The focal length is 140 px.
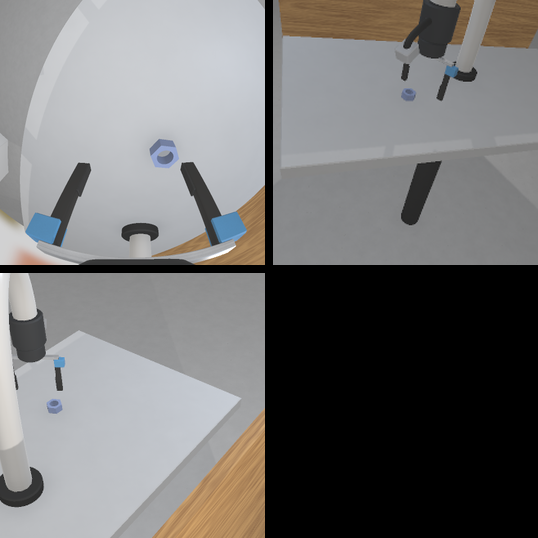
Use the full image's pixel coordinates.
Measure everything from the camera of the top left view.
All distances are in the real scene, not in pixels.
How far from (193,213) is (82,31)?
37.4 cm

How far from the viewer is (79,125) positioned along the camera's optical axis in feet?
0.543

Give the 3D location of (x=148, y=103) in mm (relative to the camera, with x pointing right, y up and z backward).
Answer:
(18, 33, -152)

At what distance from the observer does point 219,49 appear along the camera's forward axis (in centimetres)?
11.9

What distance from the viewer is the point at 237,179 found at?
20.5 cm

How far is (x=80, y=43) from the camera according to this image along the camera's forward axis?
0.406ft

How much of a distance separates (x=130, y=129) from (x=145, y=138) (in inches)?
0.86

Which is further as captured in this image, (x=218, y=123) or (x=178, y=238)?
(x=178, y=238)

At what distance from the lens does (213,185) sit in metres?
0.209

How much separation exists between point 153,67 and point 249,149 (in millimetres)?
212

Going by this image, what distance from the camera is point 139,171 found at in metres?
0.194

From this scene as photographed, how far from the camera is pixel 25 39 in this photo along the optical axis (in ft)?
2.369

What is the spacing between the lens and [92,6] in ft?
0.340

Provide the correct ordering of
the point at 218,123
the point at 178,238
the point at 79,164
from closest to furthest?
1. the point at 79,164
2. the point at 218,123
3. the point at 178,238

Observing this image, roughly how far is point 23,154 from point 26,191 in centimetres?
12.6

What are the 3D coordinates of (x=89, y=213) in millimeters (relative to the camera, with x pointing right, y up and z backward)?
(-93, -176, -252)

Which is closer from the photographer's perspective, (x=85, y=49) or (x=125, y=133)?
(x=85, y=49)
